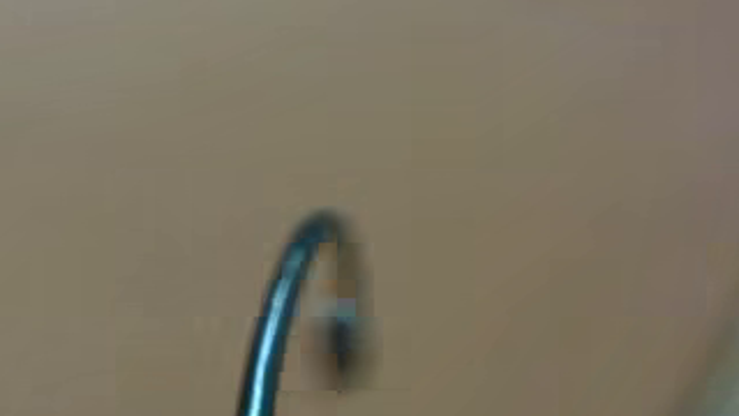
Q: dist pixel <222, 107> to pixel <75, 211>?
[A] 5.6 centimetres
[B] 33.1 centimetres
[C] 10.2 centimetres
[D] 18.3 centimetres
A: [C] 10.2 centimetres
Q: How far away from the viewer does pixel <135, 125> sit?
[A] 18.9 centimetres
[B] 39.9 centimetres
[C] 27.5 centimetres
A: [B] 39.9 centimetres
Q: How far into the scene is pixel <347, 26>, counting from the camera?
[A] 41.6 centimetres
[B] 25.4 centimetres
A: [A] 41.6 centimetres
Q: What distance separates pixel <222, 107> from the camera?
[A] 58.2 centimetres
[B] 41.0 centimetres
[C] 82.6 centimetres
[D] 28.9 centimetres
A: [B] 41.0 centimetres
